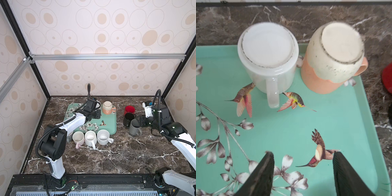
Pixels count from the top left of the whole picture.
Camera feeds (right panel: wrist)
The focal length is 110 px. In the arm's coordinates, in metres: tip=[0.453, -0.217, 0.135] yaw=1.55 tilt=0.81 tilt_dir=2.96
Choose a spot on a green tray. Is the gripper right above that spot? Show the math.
Green tray: at (283, 129)
Spot straight below the gripper: (291, 147)
Gap right in the picture: about -0.016 m
Gap up in the picture: about 0.028 m
Picture right, in the arm's axes = (cos(yaw), sin(yaw)) = (cos(1.55), sin(1.55)) = (0.021, 1.000)
Picture up, in the arm's axes = (-sin(yaw), cos(yaw)) = (-1.000, 0.021)
Move = gap right * picture right + gap up * picture up = -0.016 * (0.021, 1.000) + 0.028 * (-1.000, 0.021) = (-0.028, -0.015) m
New position = tip + move = (0.453, -0.217) + (-0.028, -0.015) = (0.425, -0.232) m
Length of the move = sqrt((-0.028)^2 + (-0.015)^2) = 0.032 m
Lined up (within 0.02 m)? 0.032 >= 0.02, so no
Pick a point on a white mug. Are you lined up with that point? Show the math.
White mug: at (268, 48)
Spot straight below the gripper: (291, 147)
Gap right in the picture: about -0.041 m
Gap up in the picture: about 0.121 m
Picture right, in the arm's axes = (cos(yaw), sin(yaw)) = (cos(1.55), sin(1.55)) = (0.021, 1.000)
Picture up, in the arm's axes = (-sin(yaw), cos(yaw)) = (-1.000, 0.021)
Move = gap right * picture right + gap up * picture up = -0.041 * (0.021, 1.000) + 0.121 * (-1.000, 0.021) = (-0.122, -0.038) m
New position = tip + move = (0.453, -0.217) + (-0.122, -0.038) = (0.331, -0.255) m
Length of the move = sqrt((-0.122)^2 + (-0.038)^2) = 0.128 m
Lined up (within 0.02 m)? 0.128 >= 0.02, so no
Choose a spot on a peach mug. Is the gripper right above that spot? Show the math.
Peach mug: at (337, 44)
Spot straight below the gripper: (291, 147)
Gap right in the picture: about 0.053 m
Gap up in the picture: about 0.129 m
Picture right, in the arm's axes = (cos(yaw), sin(yaw)) = (cos(1.55), sin(1.55)) = (0.021, 1.000)
Picture up, in the arm's axes = (-sin(yaw), cos(yaw)) = (-1.000, 0.021)
Move = gap right * picture right + gap up * picture up = 0.053 * (0.021, 1.000) + 0.129 * (-1.000, 0.021) = (-0.128, 0.056) m
New position = tip + move = (0.453, -0.217) + (-0.128, 0.056) = (0.325, -0.161) m
Length of the move = sqrt((-0.128)^2 + 0.056^2) = 0.140 m
Lined up (within 0.02 m)? 0.140 >= 0.02, so no
